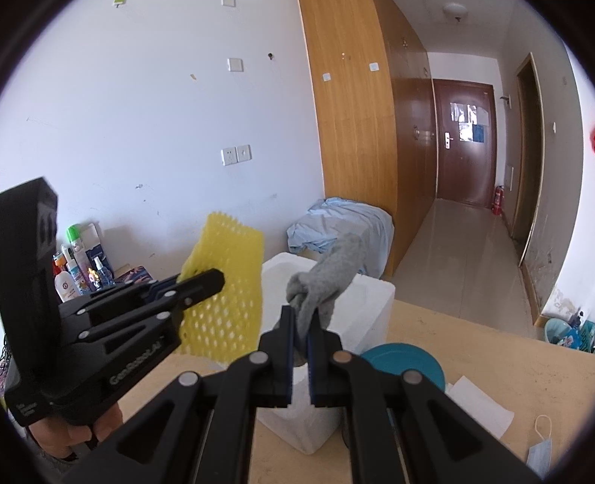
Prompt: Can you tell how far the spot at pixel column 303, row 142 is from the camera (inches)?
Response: roughly 58.1 inches

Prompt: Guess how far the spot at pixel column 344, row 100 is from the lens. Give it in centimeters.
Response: roughly 133.2 centimeters

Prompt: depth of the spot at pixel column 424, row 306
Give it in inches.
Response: roughly 53.1 inches

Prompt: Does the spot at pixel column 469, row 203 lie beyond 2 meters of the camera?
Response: yes

